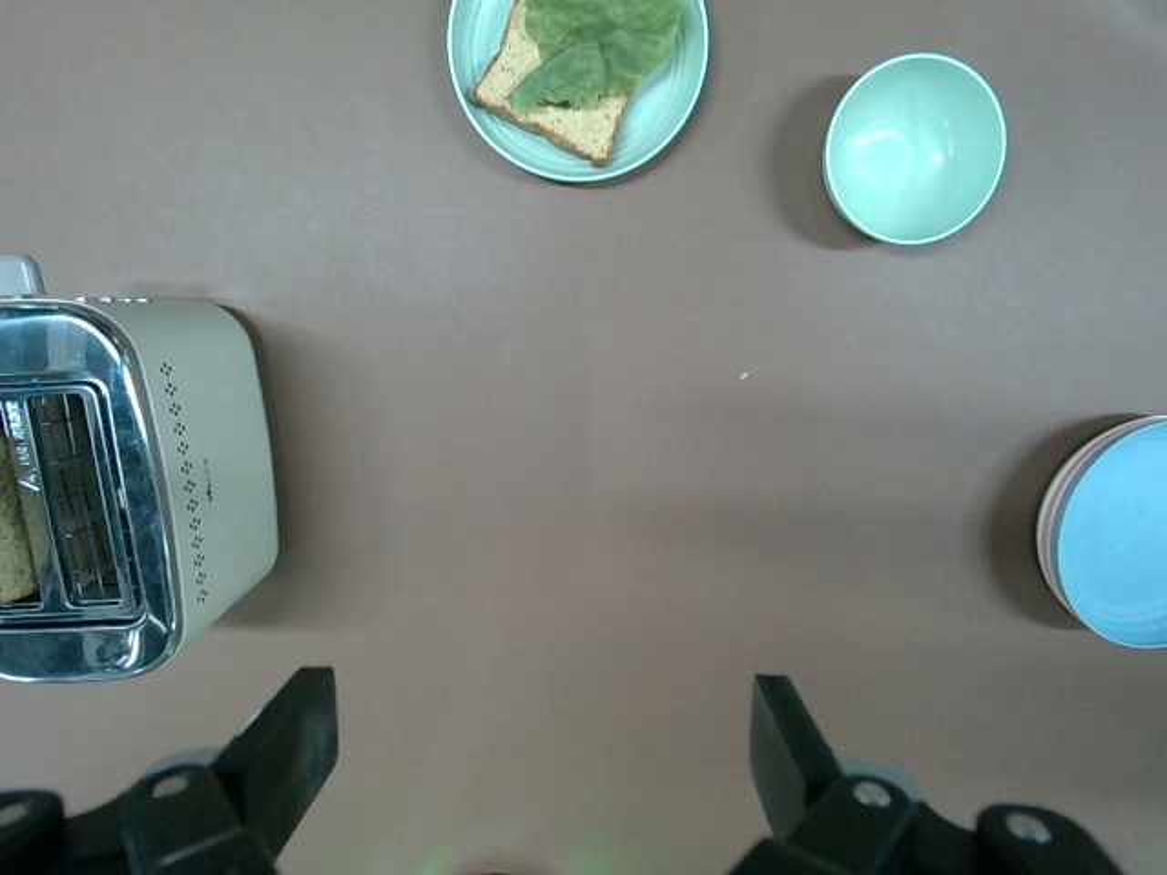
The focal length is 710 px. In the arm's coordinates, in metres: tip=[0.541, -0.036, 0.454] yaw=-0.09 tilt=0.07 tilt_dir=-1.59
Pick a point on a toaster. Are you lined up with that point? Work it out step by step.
Toaster: at (139, 483)
Spot straight below the gripper: (575, 436)
Offset right in the image ≈ -0.271 m
Offset up in the image ≈ 0.001 m
Image right, in the arm's axes = (cos(yaw), sin(yaw)) = (cos(-0.09), sin(-0.09)) = (0.996, -0.090)
Image up, in the arm's axes = (-sin(yaw), cos(yaw)) = (0.090, 0.996)
Move = offset right · image right + offset up · image up = -0.271 · (0.996, -0.090) + 0.001 · (0.090, 0.996) = (-0.270, 0.025) m
New position = tip + move = (0.541, -0.036) + (-0.270, 0.025) = (0.271, -0.011) m
Length of the move = √((-0.270)² + 0.025²) = 0.271 m
Lined up (within 0.02 m)? 0.271 ≥ 0.02, so no
